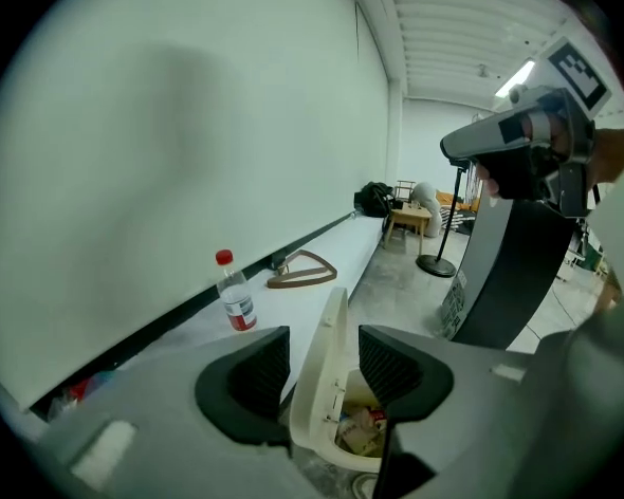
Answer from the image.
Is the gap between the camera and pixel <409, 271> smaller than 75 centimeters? no
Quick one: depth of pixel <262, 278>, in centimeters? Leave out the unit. 59.4
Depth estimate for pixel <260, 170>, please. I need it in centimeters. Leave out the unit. 42.2
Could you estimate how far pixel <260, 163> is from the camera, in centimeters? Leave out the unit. 41.5
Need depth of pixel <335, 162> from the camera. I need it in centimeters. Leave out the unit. 81.5
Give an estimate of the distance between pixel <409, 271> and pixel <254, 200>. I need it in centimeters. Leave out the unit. 143.9
